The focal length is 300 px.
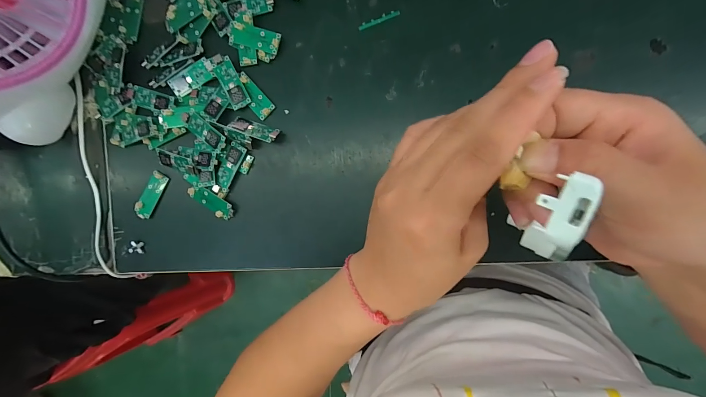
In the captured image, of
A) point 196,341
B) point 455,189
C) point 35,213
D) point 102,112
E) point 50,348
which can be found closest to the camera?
point 455,189

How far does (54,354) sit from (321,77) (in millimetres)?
759

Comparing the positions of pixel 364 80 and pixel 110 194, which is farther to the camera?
pixel 110 194

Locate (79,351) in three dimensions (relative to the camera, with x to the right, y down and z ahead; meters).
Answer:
(-0.601, 0.337, 0.665)

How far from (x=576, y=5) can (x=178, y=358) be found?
1.454 m

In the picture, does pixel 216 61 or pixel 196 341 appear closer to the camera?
pixel 216 61

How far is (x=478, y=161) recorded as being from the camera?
12.2 cm

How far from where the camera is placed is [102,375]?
1.185m

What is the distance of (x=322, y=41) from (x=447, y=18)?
112 millimetres

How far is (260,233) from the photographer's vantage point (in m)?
0.302

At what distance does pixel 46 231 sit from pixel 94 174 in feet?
0.326

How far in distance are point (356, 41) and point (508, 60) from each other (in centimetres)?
13.1

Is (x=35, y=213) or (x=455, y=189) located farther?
(x=35, y=213)

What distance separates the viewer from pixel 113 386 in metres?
1.213

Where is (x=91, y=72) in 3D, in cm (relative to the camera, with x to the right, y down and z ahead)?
(-27.1, -13.1, 31.4)

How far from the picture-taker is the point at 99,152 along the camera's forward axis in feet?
1.056

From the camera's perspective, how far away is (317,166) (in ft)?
0.937

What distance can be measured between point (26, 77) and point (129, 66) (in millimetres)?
77

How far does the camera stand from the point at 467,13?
25.9 cm

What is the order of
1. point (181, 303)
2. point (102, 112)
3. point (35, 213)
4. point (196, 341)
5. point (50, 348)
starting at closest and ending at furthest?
1. point (102, 112)
2. point (35, 213)
3. point (50, 348)
4. point (181, 303)
5. point (196, 341)

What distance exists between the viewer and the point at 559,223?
0.317ft

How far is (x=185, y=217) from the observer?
0.307 meters

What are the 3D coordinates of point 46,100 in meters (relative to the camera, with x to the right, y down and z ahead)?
(-0.291, -0.093, 0.287)
